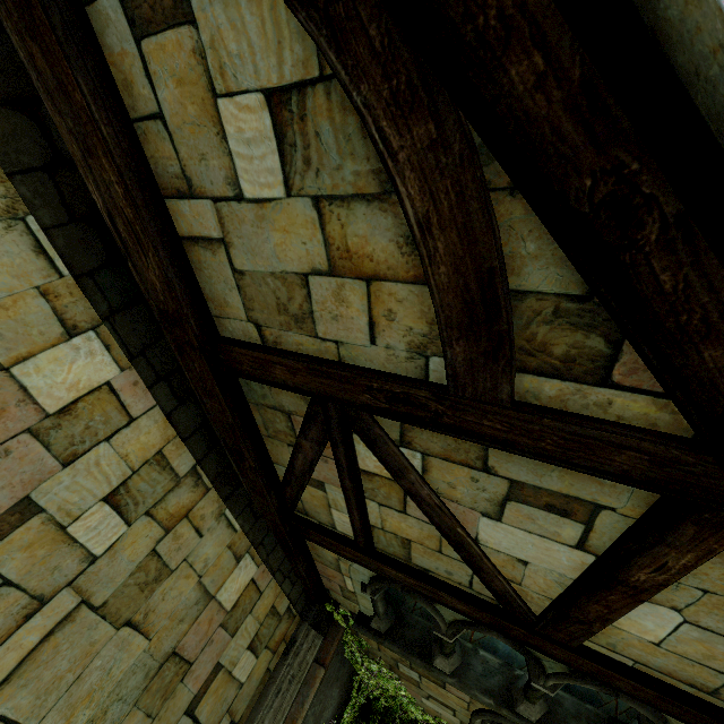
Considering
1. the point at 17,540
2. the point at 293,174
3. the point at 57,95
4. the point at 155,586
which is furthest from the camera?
the point at 155,586

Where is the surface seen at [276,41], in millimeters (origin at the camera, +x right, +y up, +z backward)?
(-326, 1225, -1383)

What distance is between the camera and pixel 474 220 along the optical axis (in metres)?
1.37

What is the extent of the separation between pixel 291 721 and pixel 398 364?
536 centimetres

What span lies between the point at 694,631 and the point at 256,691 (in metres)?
4.72

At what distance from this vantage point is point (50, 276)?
220cm

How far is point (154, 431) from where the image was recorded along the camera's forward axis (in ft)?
9.52

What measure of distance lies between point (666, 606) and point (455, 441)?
5.36 feet

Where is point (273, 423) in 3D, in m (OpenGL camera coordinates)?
(-0.77, -0.54, -3.15)

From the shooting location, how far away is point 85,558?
2.57 m

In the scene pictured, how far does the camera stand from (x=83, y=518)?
8.28ft

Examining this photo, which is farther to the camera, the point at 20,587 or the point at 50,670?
the point at 50,670

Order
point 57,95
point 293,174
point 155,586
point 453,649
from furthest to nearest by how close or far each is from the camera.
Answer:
point 453,649 → point 155,586 → point 57,95 → point 293,174

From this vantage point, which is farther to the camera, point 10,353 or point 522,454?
point 10,353

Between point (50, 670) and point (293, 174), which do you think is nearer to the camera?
point (293, 174)

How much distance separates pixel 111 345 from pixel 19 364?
50 centimetres

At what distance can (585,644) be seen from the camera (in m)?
2.89

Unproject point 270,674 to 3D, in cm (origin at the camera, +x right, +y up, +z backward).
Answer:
(-118, -407, -471)

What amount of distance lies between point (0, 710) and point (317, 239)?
347 centimetres

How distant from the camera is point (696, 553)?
1.81 meters

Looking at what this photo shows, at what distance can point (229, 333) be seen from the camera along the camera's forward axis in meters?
2.66

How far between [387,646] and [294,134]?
583 cm

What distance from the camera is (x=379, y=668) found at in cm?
636
